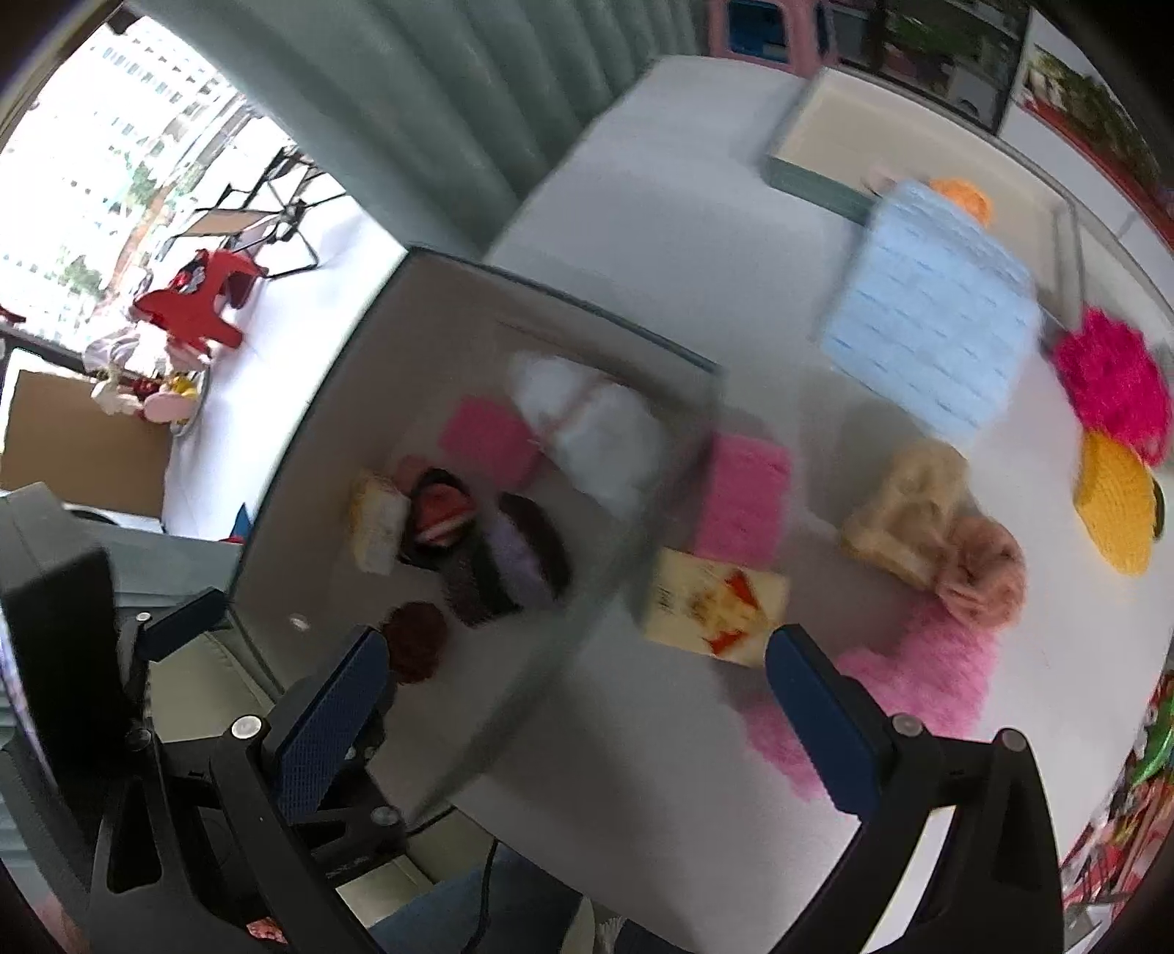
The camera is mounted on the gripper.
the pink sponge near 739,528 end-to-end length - 70 mm
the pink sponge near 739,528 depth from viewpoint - 235 mm
